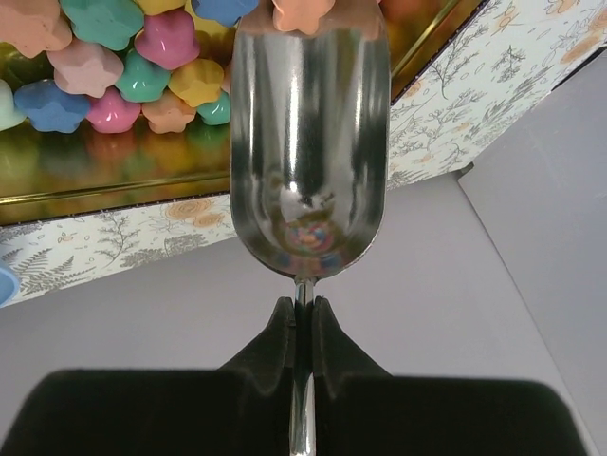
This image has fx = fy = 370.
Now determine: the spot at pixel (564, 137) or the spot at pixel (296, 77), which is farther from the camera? the spot at pixel (564, 137)
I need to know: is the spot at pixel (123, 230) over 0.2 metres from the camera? yes
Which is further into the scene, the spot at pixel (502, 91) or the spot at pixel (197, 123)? the spot at pixel (502, 91)
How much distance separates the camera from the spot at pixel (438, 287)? approximately 0.498 metres
